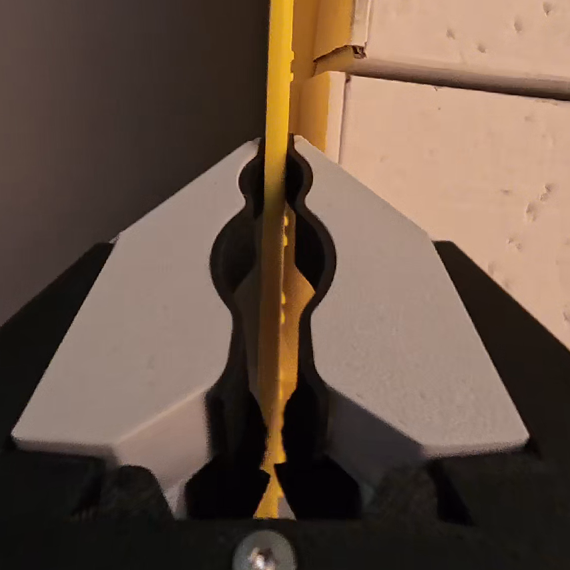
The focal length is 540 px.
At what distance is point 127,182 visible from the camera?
212 mm

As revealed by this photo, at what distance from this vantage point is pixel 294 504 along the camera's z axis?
226 mm

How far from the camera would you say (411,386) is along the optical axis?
0.244 ft

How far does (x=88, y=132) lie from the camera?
20.3 cm

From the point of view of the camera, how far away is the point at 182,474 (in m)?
0.078

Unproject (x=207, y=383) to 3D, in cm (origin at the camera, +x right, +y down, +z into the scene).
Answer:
(-1.0, 1.2, 7.4)

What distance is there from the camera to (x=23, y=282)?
217mm

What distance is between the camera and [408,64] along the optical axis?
0.165m

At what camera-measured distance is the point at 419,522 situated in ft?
0.194

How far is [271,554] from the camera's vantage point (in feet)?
0.189
